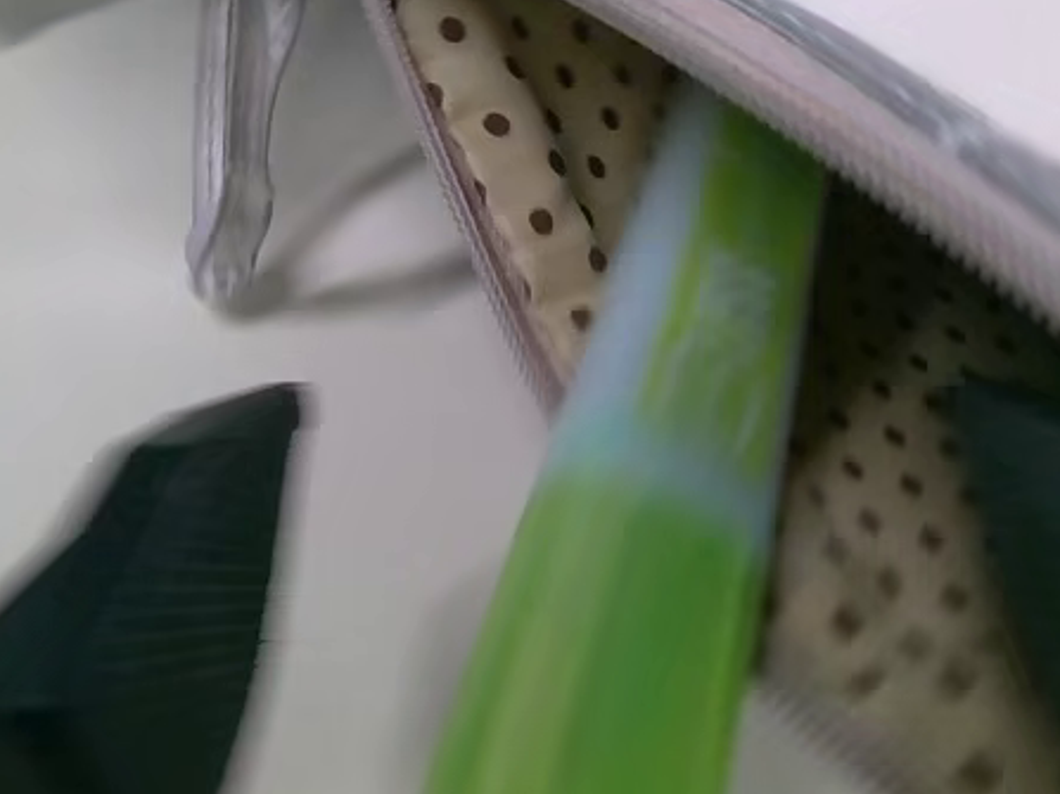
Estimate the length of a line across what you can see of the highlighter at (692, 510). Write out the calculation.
Physical size ≈ 2.3 cm
Endpoints: (545, 474), (772, 531)
Size in pixels = √((772 − 545)² + (531 − 474)²) = 234 px
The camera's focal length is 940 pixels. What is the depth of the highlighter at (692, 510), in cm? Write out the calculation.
Depth = focal length × physical size ÷ size in pixels = 940 × 2.3 ÷ 234 = 9.2 cm
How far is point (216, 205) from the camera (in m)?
0.16
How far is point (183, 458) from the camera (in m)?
0.08
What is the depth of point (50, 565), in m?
0.07
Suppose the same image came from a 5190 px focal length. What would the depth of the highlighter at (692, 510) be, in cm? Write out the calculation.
Depth = focal length × physical size ÷ size in pixels = 5190 × 2.3 ÷ 234 = 51.0 cm
